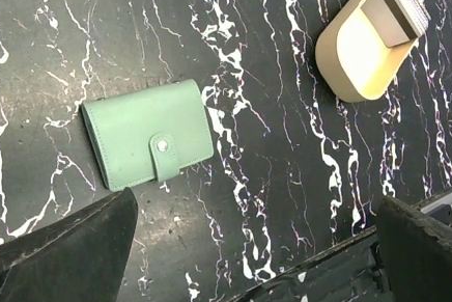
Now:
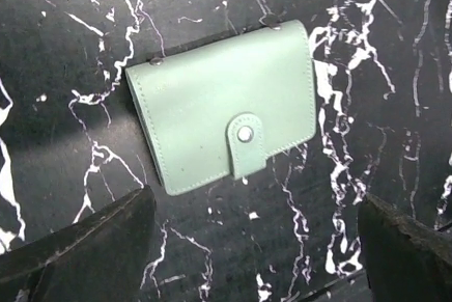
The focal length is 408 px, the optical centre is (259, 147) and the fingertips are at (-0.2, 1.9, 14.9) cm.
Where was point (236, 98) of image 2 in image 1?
[154, 122]
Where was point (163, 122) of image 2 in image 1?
[106, 136]
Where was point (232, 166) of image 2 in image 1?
[155, 170]
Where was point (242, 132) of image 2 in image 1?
[160, 144]
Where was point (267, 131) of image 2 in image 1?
[178, 145]
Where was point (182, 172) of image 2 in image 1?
[120, 171]
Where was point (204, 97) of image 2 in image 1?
[133, 120]
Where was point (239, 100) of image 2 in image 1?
[157, 123]
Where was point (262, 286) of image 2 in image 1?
[191, 285]
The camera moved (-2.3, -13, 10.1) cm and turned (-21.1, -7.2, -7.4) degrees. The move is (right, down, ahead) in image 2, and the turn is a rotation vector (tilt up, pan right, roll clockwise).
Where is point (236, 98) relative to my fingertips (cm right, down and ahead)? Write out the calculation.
Same point in image 1: (154, 122)
Lens distortion: small
Corrected for the turn = (154, 122) rotated by (21.1, 7.2, 7.4) degrees = (214, -49)
Shift in y = -49 - 98 = -147 px
Pixels from centre = -49 - 147 = -196 px
Depth = (focal length × move down - pixels from centre × move ahead) / shift = (408 × (-13) - (-196) × 10.1) / (-147) = (-5304 - (-1979.6)) / (-147) = -3324.4 / (-147) = 22.6 cm
Right of the camera = (x - centre x) × depth / focal length = (236 - 259) × 22.6 / 408 = -1.3 cm
Down from the camera = (y - centre y) × depth / focal length = (98 - 147) × 22.6 / 408 = -2.7 cm
Offset = (right, down, depth) - fingertips = (-1.3, -2.7, 22.6) - (-0.2, 1.9, 14.9) = (-1.1, -4.6, 7.7) cm
Is that point where the fingertips would close? no
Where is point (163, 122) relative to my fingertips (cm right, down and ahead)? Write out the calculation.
Same point in image 1: (106, 136)
Lens distortion: small
Corrected for the turn = (106, 136) rotated by (21.1, 7.2, 7.4) degrees = (165, -37)
Shift in y = -37 - 122 = -159 px
Pixels from centre = -37 - 147 = -184 px
Depth = (focal length × move down - pixels from centre × move ahead) / shift = (408 × (-13) - (-184) × 10.1) / (-159) = (-5304 - (-1858.4)) / (-159) = -3445.6 / (-159) = 21.7 cm
Right of the camera = (x - centre x) × depth / focal length = (163 - 259) × 21.7 / 408 = -5.1 cm
Down from the camera = (y - centre y) × depth / focal length = (122 - 147) × 21.7 / 408 = -1.3 cm
Offset = (right, down, depth) - fingertips = (-5.1, -1.3, 21.7) - (-0.2, 1.9, 14.9) = (-4.9, -3.2, 6.8) cm
Is that point where the fingertips would close? no
